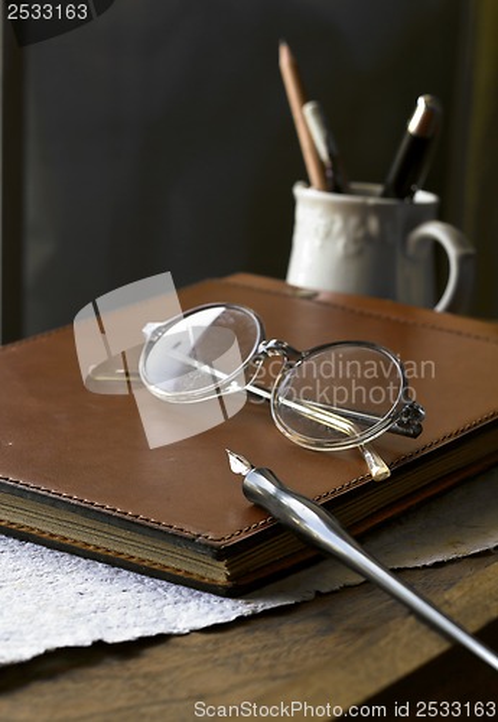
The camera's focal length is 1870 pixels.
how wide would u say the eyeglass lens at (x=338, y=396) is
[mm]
Approximately 42 millimeters.
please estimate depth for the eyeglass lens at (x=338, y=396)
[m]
Approximately 0.787 meters.
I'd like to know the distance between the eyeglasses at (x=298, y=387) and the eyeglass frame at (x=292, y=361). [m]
Approximately 0.019 meters.
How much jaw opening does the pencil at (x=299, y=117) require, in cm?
Approximately 0.6 centimeters.
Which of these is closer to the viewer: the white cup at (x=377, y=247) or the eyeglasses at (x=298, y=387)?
The eyeglasses.
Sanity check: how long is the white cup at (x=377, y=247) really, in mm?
Approximately 98 millimeters.
